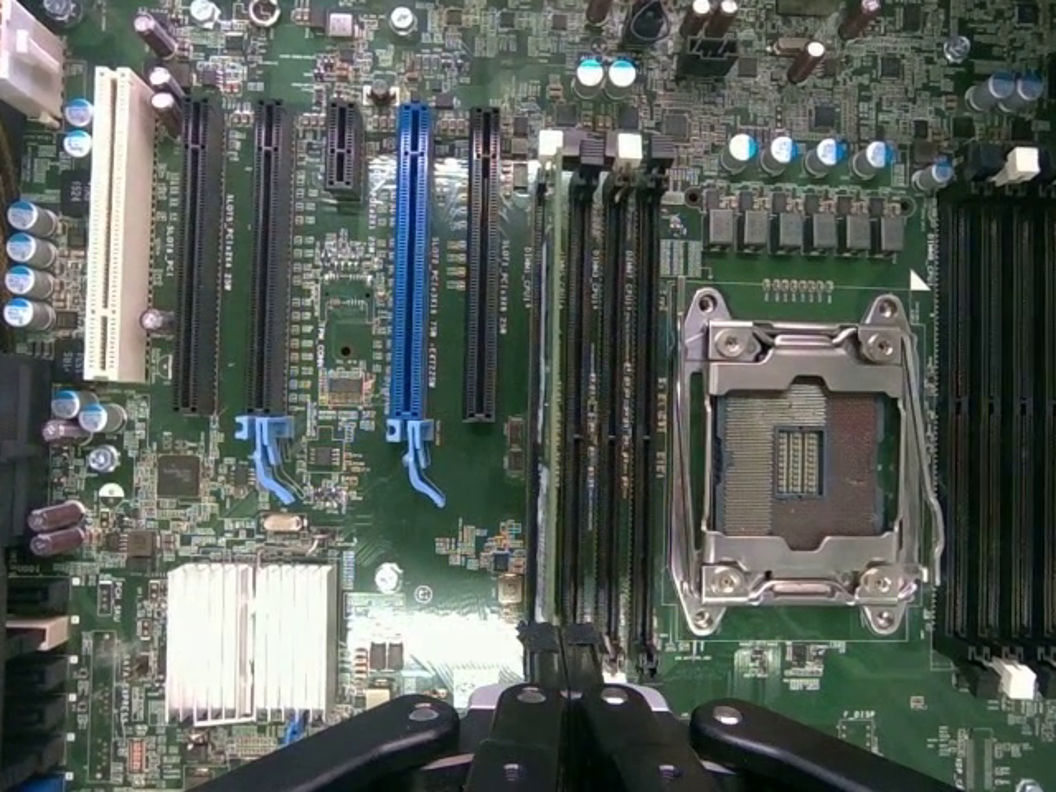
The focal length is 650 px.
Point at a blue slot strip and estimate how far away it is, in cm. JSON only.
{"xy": [408, 428], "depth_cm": 18.1}
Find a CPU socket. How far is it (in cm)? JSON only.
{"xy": [804, 504], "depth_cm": 19.4}
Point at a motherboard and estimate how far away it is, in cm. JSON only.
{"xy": [441, 329], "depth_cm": 19.3}
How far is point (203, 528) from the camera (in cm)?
18.9
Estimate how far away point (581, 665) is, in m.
0.120
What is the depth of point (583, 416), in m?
0.193
